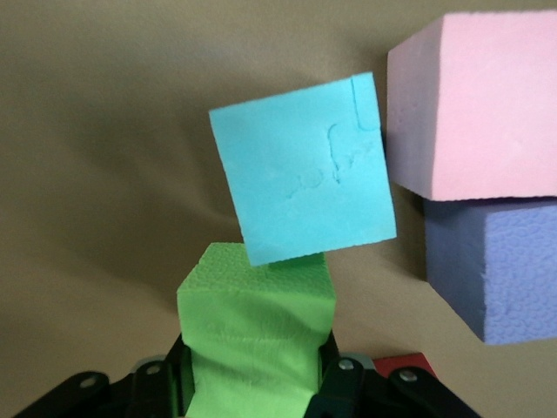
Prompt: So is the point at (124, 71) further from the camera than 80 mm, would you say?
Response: Yes

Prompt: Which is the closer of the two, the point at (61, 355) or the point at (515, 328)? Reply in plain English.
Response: Looking at the point at (61, 355) and the point at (515, 328), what sits nearer the lens is the point at (515, 328).

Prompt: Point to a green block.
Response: (257, 326)

